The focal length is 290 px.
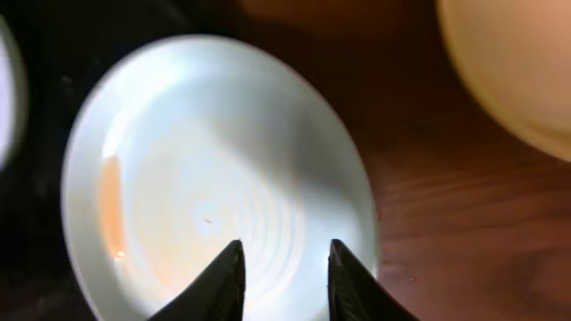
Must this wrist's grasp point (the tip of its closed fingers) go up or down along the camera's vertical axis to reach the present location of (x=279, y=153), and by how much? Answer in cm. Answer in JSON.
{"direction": "up", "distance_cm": 3.8}

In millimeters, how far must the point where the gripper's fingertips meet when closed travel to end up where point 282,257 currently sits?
82

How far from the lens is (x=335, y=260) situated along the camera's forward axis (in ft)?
0.26

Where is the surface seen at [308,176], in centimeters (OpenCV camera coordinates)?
(1.5, 1.0, 17.0)

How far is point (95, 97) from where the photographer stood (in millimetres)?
176

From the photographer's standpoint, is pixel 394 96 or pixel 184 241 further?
pixel 184 241

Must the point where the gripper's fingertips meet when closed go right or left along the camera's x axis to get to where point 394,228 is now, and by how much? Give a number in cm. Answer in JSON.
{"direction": "right", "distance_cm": 6.4}

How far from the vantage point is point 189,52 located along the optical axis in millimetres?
165

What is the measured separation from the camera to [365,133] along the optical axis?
163 mm

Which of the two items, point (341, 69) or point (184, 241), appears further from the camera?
point (184, 241)

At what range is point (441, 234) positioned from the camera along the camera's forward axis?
6.31 inches

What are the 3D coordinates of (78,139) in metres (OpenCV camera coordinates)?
(-0.130, -0.013, 0.183)

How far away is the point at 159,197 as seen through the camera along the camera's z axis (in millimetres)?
186

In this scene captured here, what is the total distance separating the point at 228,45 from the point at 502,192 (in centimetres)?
16.9

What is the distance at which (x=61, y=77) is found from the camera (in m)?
0.19

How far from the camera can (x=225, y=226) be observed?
179mm

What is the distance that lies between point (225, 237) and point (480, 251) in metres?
0.15

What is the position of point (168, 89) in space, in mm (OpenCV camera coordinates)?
(-70, -43, 176)

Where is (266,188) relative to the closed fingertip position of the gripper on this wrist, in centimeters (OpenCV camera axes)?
(-1.0, -1.7, 7.9)

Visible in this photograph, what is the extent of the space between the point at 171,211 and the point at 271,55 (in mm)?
115

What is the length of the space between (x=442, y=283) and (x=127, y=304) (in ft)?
0.64

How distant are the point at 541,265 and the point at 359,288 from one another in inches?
6.00

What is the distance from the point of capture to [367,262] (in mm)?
168

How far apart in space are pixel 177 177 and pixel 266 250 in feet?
0.23
